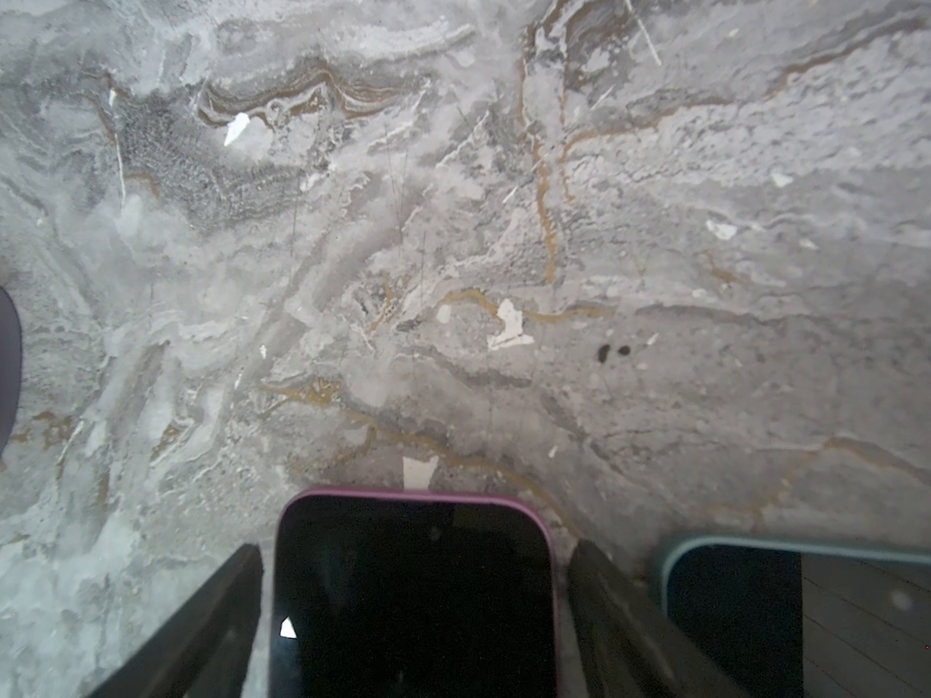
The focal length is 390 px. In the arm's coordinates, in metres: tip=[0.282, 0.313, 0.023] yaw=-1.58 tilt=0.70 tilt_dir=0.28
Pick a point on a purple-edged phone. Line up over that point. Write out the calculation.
Purple-edged phone: pixel (414, 604)
Going straight down, the gripper lands at: (411, 559)
Offset right in the image ~ 0.000 m
Offset up in the image ~ -0.009 m
Image right, in the arm's axes = (cos(yaw), sin(yaw)) = (cos(-1.58), sin(-1.58)) = (-0.009, -1.000)
Image up, in the arm's axes = (-sin(yaw), cos(yaw)) = (1.000, -0.009)
Move = offset right * image right + offset up * image up = 0.000 * (-0.009, -1.000) + (-0.009) * (1.000, -0.009) = (-0.009, 0.000) m
Target = tip + move = (0.282, 0.313) + (-0.009, 0.000) = (0.273, 0.313) m
Length of the move = sqrt((-0.009)**2 + 0.000**2) = 0.009 m
Lined up before the move (within 0.02 m)? 0.009 < 0.02, so yes
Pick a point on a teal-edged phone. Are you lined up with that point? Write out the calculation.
Teal-edged phone: pixel (789, 604)
Going straight down, the gripper lands at: (411, 559)
Offset right in the image ~ 0.080 m
Offset up in the image ~ -0.003 m
Image right, in the arm's axes = (cos(yaw), sin(yaw)) = (cos(-1.58), sin(-1.58)) = (-0.009, -1.000)
Image up, in the arm's axes = (-sin(yaw), cos(yaw)) = (1.000, -0.009)
Move = offset right * image right + offset up * image up = 0.080 * (-0.009, -1.000) + (-0.003) * (1.000, -0.009) = (-0.004, -0.080) m
Target = tip + move = (0.282, 0.313) + (-0.004, -0.080) = (0.278, 0.233) m
Length of the move = sqrt((-0.004)**2 + (-0.080)**2) = 0.080 m
Lined up (within 0.02 m)? 0.080 >= 0.02, so no
